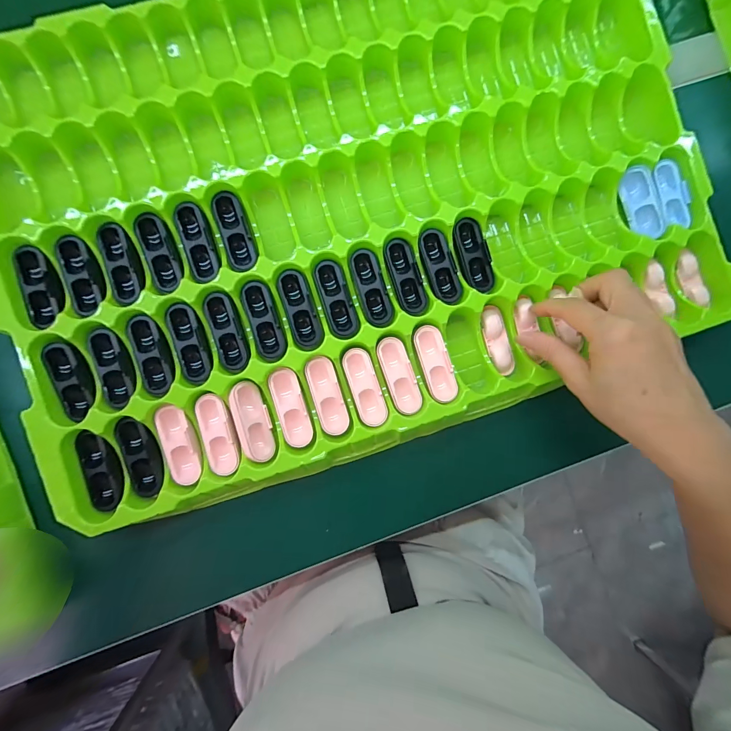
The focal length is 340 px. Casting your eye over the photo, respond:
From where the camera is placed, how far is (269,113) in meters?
0.28

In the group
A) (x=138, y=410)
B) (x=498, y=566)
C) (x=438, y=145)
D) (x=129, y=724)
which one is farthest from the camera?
(x=129, y=724)

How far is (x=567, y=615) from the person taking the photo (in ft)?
3.62

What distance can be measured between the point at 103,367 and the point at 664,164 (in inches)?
20.08

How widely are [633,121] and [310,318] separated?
0.35m

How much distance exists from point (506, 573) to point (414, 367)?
25.4 cm

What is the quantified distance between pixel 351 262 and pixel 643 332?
0.21 metres

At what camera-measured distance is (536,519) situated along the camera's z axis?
1.15 metres

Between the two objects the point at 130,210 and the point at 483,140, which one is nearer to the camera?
the point at 130,210

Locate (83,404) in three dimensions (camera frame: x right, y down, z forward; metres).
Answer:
(-0.224, 0.031, 0.266)

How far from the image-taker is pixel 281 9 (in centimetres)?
28.3

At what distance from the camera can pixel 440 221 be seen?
276mm

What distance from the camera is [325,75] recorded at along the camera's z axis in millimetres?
276

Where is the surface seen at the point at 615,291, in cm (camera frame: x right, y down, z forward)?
(17.1, -5.1, 23.0)

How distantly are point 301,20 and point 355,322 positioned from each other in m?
0.27

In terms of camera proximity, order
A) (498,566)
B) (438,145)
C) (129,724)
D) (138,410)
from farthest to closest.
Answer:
(129,724)
(498,566)
(438,145)
(138,410)

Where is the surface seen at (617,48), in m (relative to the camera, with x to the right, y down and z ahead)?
(0.226, -0.285, 0.301)

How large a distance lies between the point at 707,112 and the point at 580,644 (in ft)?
4.69

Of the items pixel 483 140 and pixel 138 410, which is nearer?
pixel 138 410

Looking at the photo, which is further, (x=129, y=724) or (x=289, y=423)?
(x=129, y=724)

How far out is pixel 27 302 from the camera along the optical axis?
0.854ft

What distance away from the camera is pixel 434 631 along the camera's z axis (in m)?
0.25

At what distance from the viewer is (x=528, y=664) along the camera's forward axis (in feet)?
0.68
